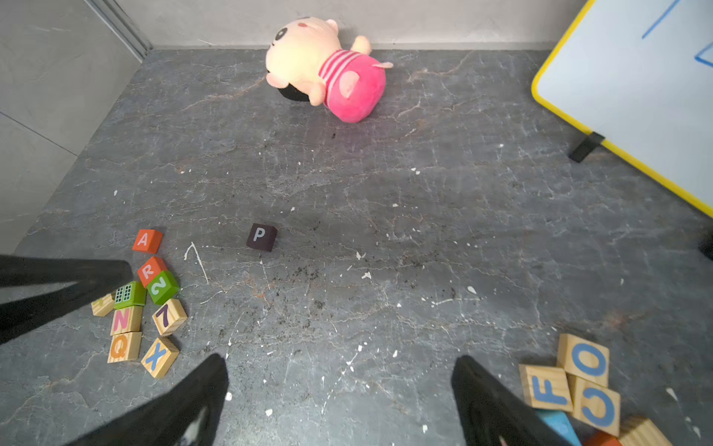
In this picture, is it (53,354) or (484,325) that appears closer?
(484,325)

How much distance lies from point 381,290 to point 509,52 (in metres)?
0.369

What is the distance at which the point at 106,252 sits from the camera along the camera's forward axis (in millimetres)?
383

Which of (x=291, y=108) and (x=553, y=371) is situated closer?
(x=553, y=371)

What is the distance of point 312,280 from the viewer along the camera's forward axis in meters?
0.302

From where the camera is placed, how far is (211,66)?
0.498 meters

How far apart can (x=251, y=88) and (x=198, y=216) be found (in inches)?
9.26

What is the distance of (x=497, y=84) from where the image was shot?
13.68 inches

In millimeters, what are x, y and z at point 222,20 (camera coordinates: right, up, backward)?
(-238, 373, -494)

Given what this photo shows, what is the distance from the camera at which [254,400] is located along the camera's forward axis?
268 mm

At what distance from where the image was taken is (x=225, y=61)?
19.44 inches

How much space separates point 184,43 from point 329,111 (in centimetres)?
43.1

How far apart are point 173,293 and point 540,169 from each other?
1.580 feet

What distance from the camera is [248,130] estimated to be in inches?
16.30

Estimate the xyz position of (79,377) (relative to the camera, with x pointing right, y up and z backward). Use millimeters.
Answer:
(-337, -185, -318)

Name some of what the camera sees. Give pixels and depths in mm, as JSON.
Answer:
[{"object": "block", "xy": [146, 241], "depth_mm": 356}]

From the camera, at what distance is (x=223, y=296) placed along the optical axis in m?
0.318

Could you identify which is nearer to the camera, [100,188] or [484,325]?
[484,325]
